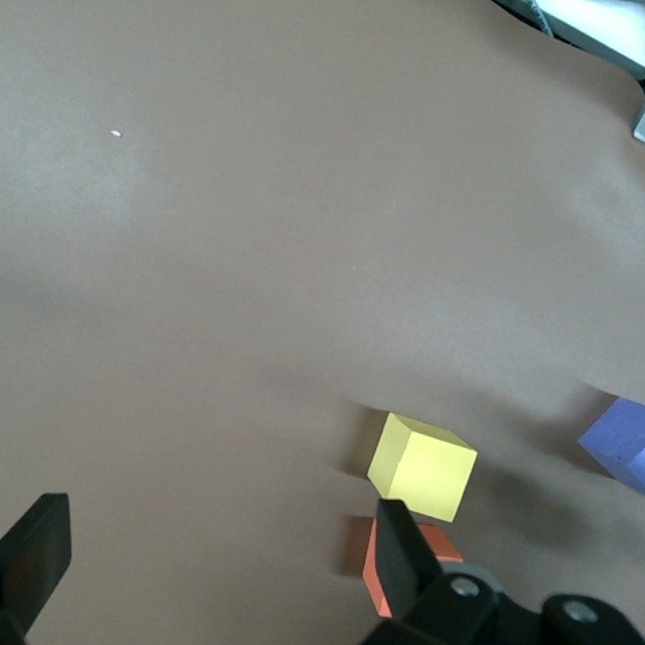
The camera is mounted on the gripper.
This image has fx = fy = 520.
range to the purple block at (636, 440) from gripper tips = 17.1 inches
fingertip plane to the yellow block at (421, 466) = 9.9 inches
left/right shift for the yellow block at (421, 466) = right by 5.6 inches
